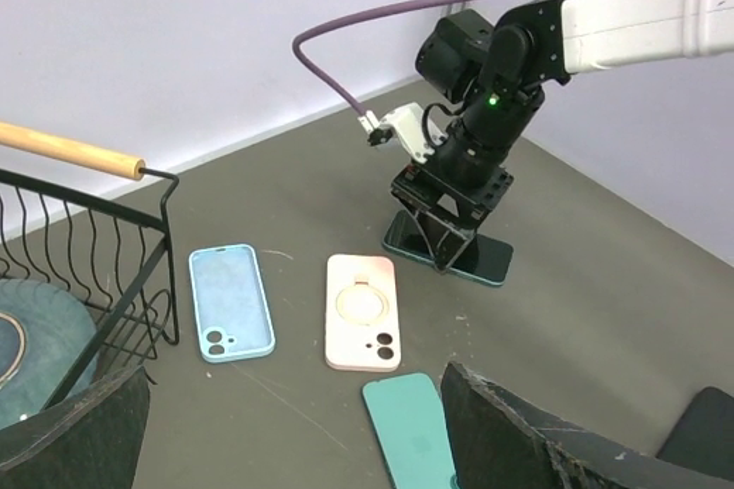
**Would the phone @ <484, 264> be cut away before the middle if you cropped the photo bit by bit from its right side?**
yes

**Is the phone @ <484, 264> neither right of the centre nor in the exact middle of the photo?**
no

